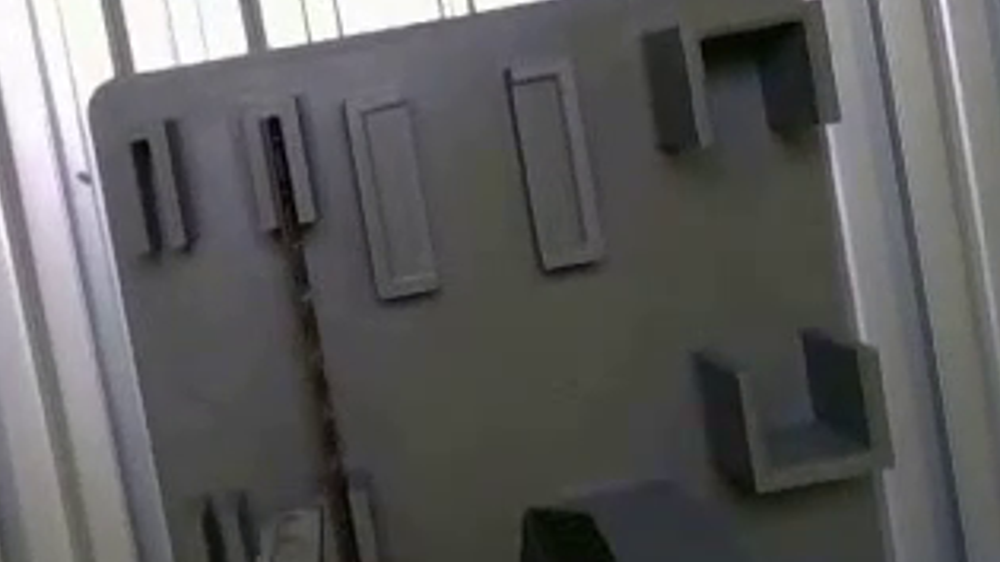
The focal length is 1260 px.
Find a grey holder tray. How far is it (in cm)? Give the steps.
Location: (566, 223)
Edge pixels: (154, 444), (845, 320)
Apparent size = √((845 − 154)² + (444 − 320)²) = 702 px
True size ≈ 20.4 cm
Distance = focal length × true size / apparent size = 1260 × 20.4 / 702 = 36.6 cm
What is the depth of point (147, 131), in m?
0.34
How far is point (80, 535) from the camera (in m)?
0.37
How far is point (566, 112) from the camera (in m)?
0.35
